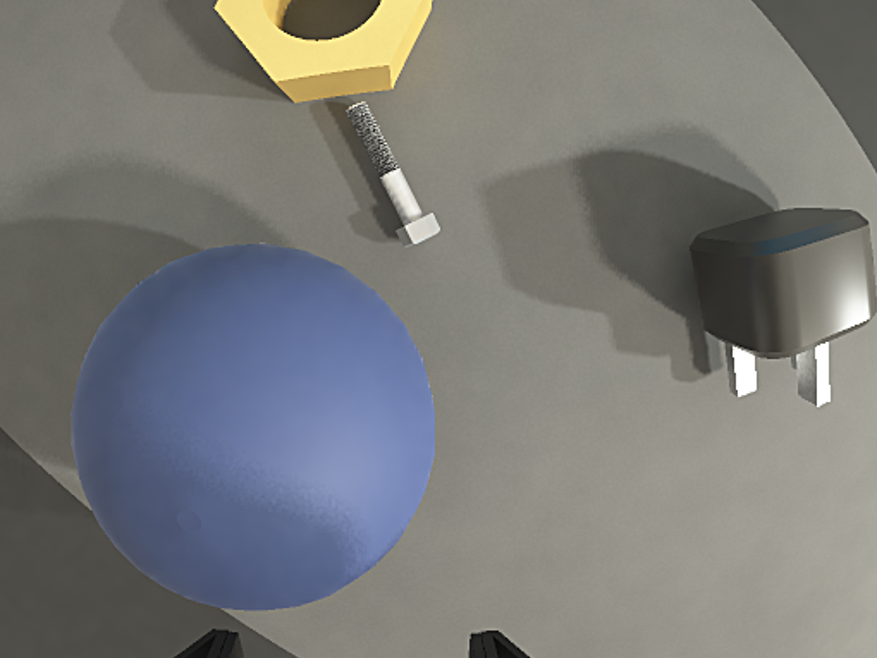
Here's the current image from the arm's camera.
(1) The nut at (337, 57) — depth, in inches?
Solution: Roughly 3.6 inches.
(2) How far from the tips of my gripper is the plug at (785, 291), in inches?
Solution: Roughly 4.5 inches.
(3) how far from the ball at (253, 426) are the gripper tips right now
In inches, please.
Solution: Roughly 2.5 inches.
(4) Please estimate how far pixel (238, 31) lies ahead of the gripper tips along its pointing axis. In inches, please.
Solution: Roughly 0.8 inches.
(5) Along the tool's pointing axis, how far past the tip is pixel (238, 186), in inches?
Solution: Roughly 1.6 inches.
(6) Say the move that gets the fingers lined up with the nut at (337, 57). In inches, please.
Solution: Left: 0.1 inches, up: 4.6 inches.
